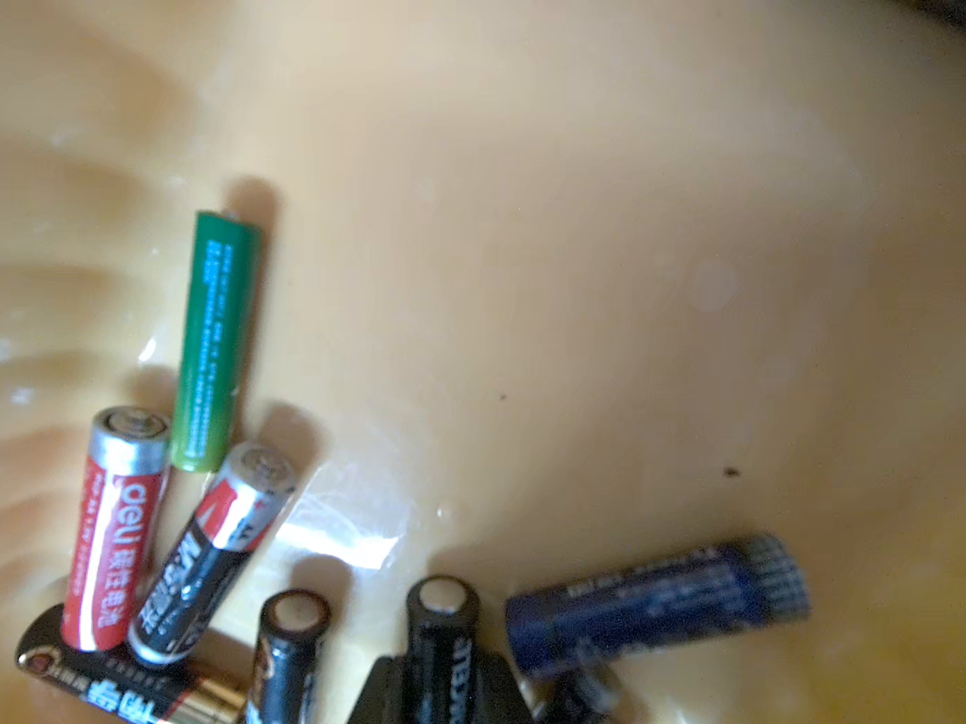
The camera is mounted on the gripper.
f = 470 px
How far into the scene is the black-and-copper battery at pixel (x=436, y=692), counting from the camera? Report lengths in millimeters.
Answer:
Around 82 mm.
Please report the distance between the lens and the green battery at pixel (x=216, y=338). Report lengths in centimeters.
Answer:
Looks like 7.8 cm.
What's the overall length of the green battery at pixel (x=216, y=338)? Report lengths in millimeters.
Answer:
42 mm end to end.
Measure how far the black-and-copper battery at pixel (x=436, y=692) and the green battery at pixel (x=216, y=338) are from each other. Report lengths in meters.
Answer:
About 0.068 m.
